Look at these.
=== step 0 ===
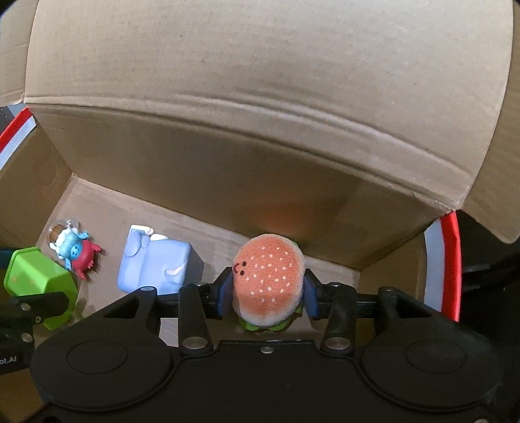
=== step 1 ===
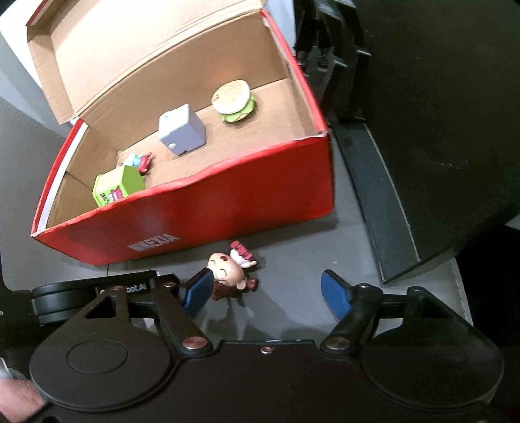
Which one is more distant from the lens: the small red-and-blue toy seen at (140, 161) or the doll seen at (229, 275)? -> the small red-and-blue toy
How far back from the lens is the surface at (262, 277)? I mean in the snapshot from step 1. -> 19.7cm
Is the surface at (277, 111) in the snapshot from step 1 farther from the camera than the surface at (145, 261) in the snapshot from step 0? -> yep
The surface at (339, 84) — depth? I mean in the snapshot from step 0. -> 7.7cm
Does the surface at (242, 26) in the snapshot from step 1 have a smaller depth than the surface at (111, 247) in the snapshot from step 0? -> nope
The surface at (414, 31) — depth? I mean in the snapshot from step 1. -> 10.4cm
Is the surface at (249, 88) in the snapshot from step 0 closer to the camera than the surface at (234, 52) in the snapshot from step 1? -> yep
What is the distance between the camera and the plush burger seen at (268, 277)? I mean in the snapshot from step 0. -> 12.6cm
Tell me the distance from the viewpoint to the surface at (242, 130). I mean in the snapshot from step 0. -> 9.5cm
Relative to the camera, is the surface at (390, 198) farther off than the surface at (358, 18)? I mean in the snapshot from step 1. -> yep
